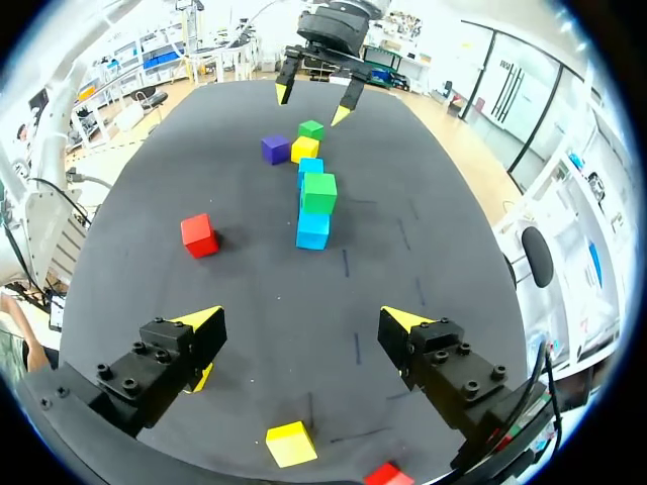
Q1. Tell me the distance between the green cube at 317,192 and the red cube at 198,234. Use cm.
A1. 12.0 cm.

Q2. Tell me the distance between the yellow cube at 306,147 and the purple cube at 275,146. Use cm.
A2. 4.3 cm.

Q3. For my lab report, what is the width of the green cube at 317,192? Use cm.
A3. 3.1 cm.

Q4. Which is at less depth: the green cube at 317,192 or the purple cube at 275,146?
A4. The green cube.

